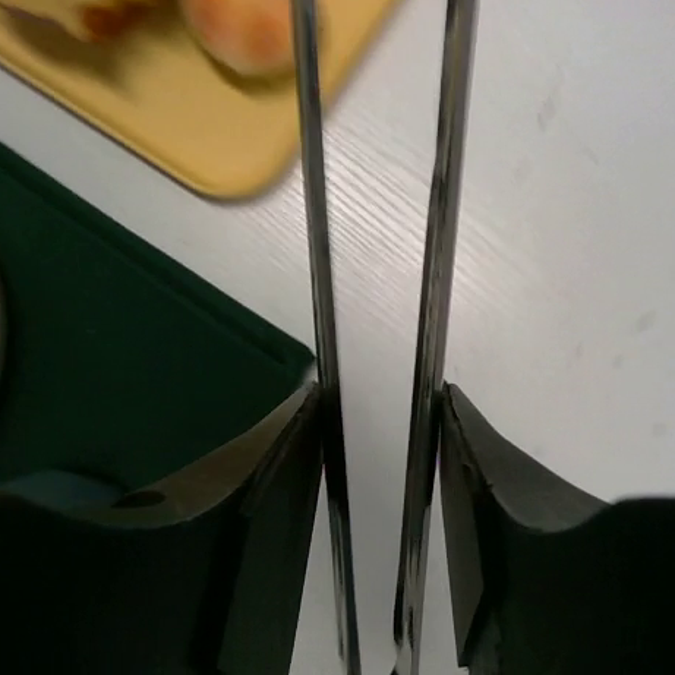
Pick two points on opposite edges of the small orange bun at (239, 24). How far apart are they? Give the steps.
Physical span: about 5.1 cm
Edges: (186, 24), (292, 24)
Apparent span = 292 - 186 = 106 px
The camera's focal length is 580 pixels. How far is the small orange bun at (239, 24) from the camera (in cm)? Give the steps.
Depth = focal length * physical span / apparent span = 580 * 5.1 / 106 = 27.9 cm
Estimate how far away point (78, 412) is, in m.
0.28
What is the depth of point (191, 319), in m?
0.27
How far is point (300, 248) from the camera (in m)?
0.30
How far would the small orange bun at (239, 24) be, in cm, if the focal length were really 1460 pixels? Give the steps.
Depth = focal length * physical span / apparent span = 1460 * 5.1 / 106 = 70.2 cm
